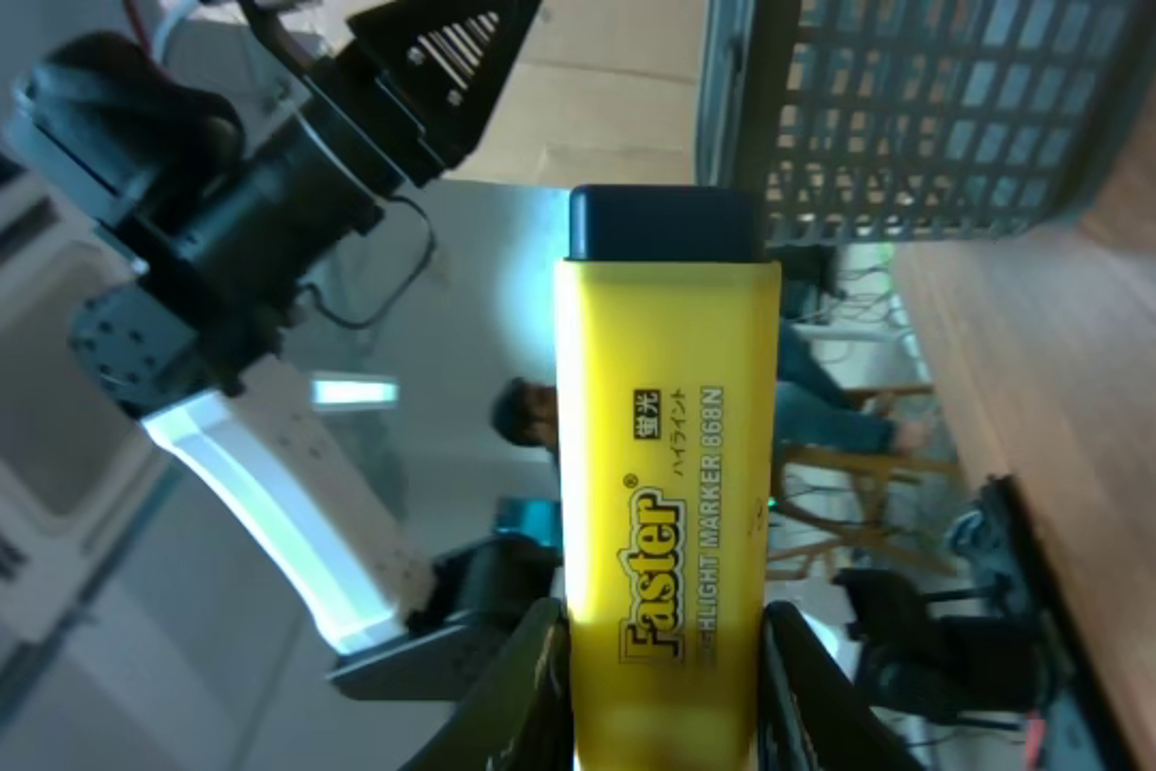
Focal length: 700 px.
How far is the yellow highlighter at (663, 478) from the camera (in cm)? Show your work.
Real size ≈ 2.4 cm
Endpoints: (561, 478), (767, 478)
Size in the image = 767 - 561 = 206 px
Depth = focal length × real size / size in the image = 700 × 2.4 / 206 = 8.2 cm
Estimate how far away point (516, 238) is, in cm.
346.0
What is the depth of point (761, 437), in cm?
7.9
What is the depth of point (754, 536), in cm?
8.2
